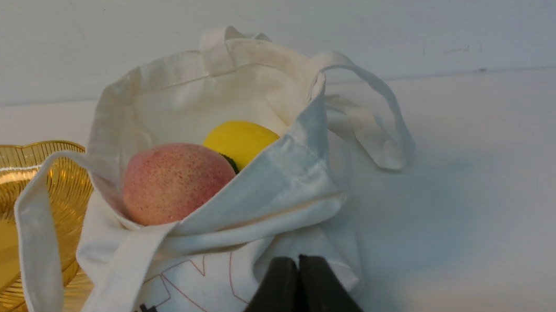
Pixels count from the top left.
Prompt: Which one's further back, pixel column 360, row 95 or pixel column 371, row 158? Tell me briefly.
Response: Pixel column 360, row 95.

Prompt: Which one's further back, pixel column 205, row 43 or pixel column 554, row 255? Tell me briefly.
Response: Pixel column 205, row 43.

Prompt: Which one's further back, pixel column 465, row 284 or pixel column 373, row 177? Tell me briefly.
Response: Pixel column 373, row 177.

Prompt: Distance of pixel column 373, row 177 relative to pixel column 465, row 284, in centimeters? No need to be exact. Tell me briefly.
Response: That's roughly 13 centimetres.

Prompt: camera to pixel column 181, row 176 distance pls
Answer in centimeters. No need to be exact. Tell me briefly.
Response: 30 centimetres from the camera.

Prompt: distance pixel column 181, row 176 and pixel column 554, row 255
Answer in centimeters. No need to be exact. Tell me briefly.
Response: Approximately 25 centimetres.

